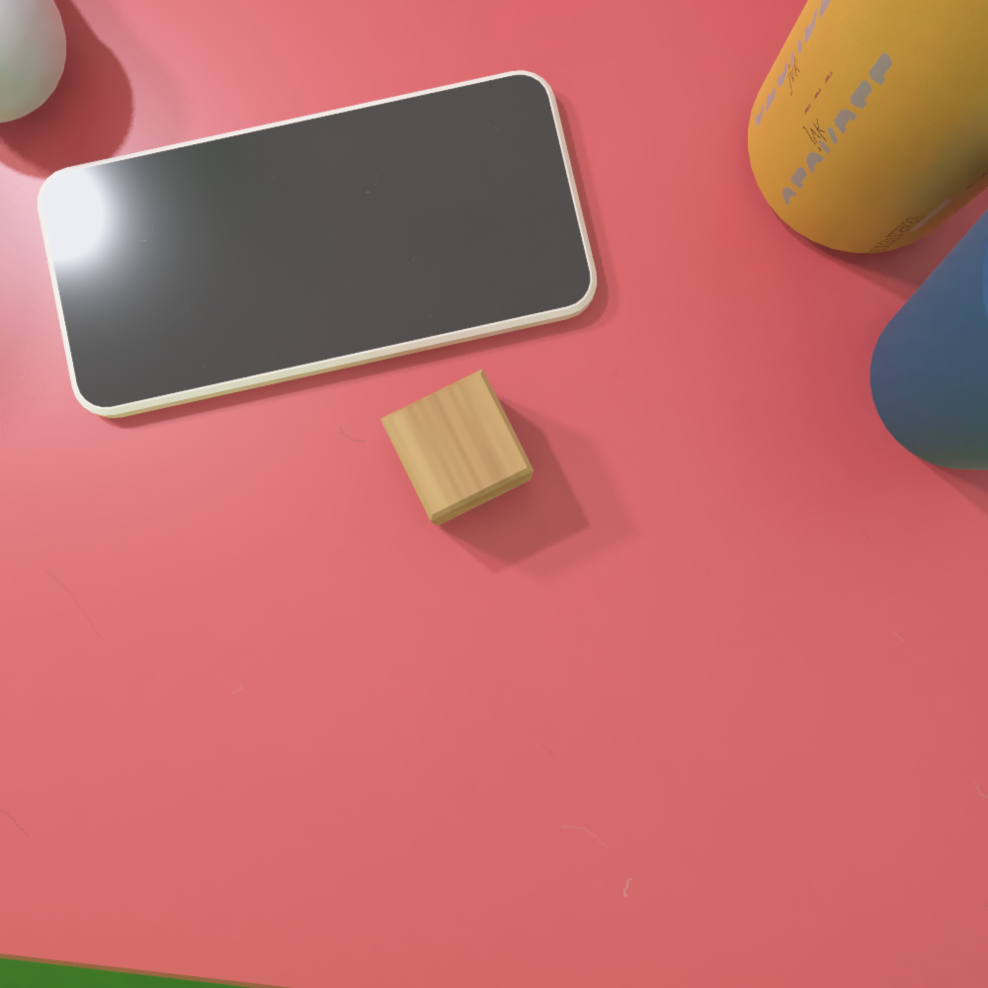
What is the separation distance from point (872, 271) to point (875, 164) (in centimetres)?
6.4

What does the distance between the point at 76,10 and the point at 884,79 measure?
232 mm

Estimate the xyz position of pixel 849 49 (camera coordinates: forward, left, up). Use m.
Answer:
(0.224, -0.075, 0.094)

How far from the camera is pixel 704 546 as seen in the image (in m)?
0.300

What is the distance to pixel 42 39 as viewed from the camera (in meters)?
0.281

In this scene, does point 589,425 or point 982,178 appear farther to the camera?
point 589,425

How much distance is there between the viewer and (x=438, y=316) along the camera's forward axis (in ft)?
0.973

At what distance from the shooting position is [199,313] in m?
0.297

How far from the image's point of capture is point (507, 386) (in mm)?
303

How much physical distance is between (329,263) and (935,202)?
15.9 centimetres

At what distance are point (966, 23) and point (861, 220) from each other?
8.9 centimetres

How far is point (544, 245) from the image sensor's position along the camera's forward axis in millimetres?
298

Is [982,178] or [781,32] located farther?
[781,32]

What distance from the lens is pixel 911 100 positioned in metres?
0.218

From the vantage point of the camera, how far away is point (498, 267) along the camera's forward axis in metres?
0.298

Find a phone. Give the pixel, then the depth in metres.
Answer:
(315, 244), 0.298 metres

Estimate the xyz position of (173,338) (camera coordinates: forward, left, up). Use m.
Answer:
(0.296, 0.090, 0.044)
